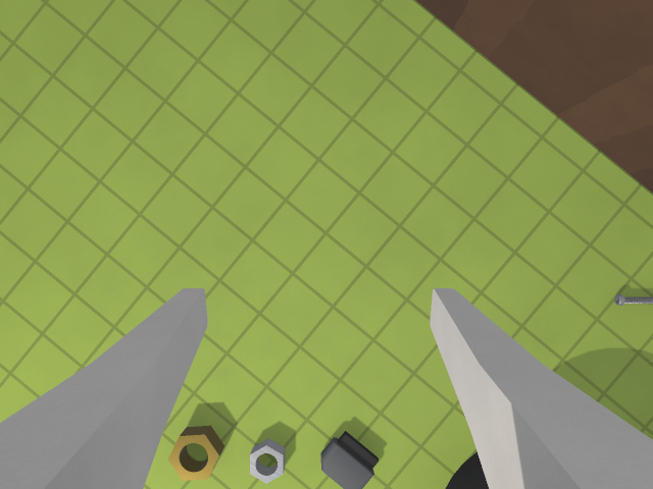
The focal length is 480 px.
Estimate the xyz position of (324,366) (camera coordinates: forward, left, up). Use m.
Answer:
(0.284, 0.001, -0.072)

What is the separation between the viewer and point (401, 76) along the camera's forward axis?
0.28m

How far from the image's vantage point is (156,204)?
28.6cm

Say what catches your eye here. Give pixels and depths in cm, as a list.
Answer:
- bolt [632, 300]: 27.6 cm
- nut [262, 470]: 28.0 cm
- plug [348, 462]: 27.4 cm

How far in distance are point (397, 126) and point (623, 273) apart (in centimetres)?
15.8

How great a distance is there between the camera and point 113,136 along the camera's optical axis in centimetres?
28.6

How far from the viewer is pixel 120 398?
10.0cm

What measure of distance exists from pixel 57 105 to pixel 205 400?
0.650ft

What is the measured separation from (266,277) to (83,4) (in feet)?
0.65

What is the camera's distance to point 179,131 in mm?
285

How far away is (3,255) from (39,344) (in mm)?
58

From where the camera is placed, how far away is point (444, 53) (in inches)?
11.09

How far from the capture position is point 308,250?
0.28 meters

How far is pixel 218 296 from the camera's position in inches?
11.24

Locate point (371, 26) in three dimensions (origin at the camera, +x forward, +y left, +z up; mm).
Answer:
(282, -27, 129)
